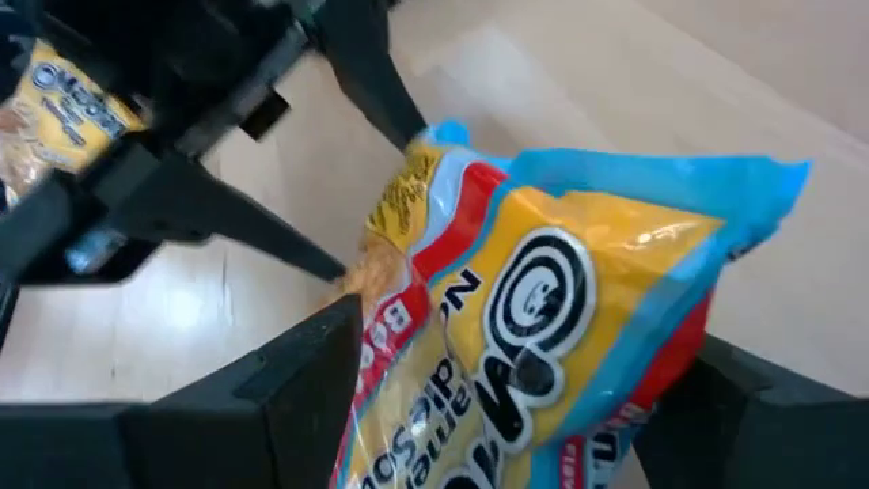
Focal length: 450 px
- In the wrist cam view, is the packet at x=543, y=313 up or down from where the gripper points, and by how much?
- Up: 0.7in.
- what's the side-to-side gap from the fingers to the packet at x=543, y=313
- Right: 0.4in.
